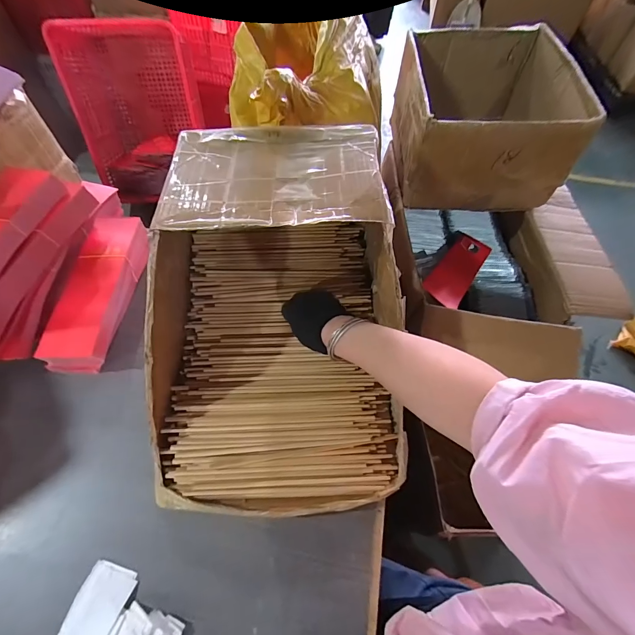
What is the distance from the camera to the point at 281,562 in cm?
39.9

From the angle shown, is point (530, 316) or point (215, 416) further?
point (530, 316)

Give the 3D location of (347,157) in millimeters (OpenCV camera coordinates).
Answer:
(41, -220, 453)

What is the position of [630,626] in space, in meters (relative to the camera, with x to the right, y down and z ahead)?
(0.143, 0.141, 0.151)

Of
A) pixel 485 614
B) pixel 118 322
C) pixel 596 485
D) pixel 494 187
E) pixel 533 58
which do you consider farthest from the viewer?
pixel 533 58

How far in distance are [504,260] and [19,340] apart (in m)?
0.885

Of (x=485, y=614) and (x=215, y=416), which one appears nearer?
(x=485, y=614)

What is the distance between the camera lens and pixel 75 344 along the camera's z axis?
473 millimetres

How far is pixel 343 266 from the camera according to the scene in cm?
56.4

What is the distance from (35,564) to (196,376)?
10.94 inches

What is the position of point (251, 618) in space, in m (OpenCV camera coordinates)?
(-0.074, 0.336, 0.372)

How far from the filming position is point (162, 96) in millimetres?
1511

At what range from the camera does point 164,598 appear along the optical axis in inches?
14.92

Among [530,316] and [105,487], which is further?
[530,316]

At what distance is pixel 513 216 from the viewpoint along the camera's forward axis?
771mm

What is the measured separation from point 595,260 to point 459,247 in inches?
9.79

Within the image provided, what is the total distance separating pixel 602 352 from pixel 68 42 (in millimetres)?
2220

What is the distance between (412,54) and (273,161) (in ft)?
1.459

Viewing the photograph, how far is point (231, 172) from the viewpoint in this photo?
0.446m

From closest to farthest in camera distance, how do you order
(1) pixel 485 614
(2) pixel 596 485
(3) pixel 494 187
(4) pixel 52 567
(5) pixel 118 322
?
1. (2) pixel 596 485
2. (1) pixel 485 614
3. (4) pixel 52 567
4. (5) pixel 118 322
5. (3) pixel 494 187

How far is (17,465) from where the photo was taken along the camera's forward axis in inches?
17.73

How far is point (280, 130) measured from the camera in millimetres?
487

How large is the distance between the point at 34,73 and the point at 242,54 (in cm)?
183.7
